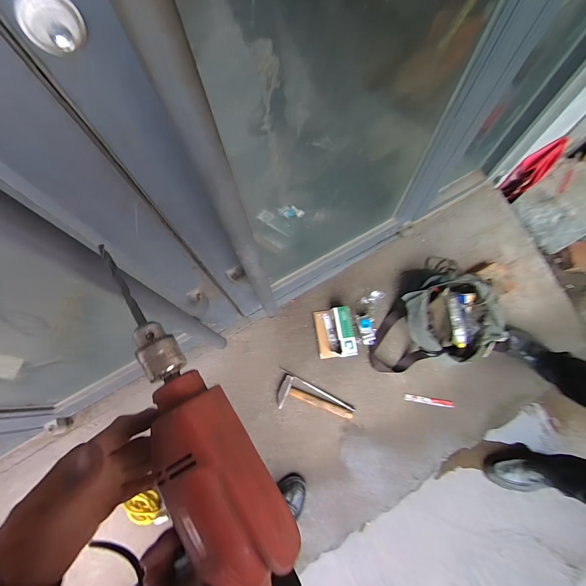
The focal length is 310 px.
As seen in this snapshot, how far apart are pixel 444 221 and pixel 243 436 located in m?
0.968

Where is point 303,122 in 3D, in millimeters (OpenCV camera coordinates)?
(38, -636, 1164)

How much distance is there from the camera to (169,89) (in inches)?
8.95

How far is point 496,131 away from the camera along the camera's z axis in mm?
819

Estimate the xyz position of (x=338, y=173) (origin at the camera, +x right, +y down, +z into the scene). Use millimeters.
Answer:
(167, -436, 1141)

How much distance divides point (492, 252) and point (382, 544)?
912mm

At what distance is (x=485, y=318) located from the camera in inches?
31.83

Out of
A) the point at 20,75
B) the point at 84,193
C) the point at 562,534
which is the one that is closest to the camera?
the point at 20,75

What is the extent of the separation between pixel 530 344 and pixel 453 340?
0.654 feet

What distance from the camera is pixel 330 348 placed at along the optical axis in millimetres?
983

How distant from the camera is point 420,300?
0.847 meters

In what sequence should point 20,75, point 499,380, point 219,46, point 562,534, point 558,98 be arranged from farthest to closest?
point 219,46 → point 499,380 → point 562,534 → point 558,98 → point 20,75

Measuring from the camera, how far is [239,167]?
4.283ft

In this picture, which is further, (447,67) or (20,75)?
(447,67)

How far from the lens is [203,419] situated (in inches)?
8.92

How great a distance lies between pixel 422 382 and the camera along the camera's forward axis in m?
0.940

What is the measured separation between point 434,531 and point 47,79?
118.9 cm

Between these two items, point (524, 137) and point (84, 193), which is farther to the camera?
point (524, 137)

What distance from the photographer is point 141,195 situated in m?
0.400

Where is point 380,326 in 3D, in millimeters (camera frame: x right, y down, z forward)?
(281, 108, 1008)

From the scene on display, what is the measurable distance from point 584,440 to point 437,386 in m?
0.375

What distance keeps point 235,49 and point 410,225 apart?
0.975 m

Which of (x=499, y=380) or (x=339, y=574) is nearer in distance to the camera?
(x=339, y=574)
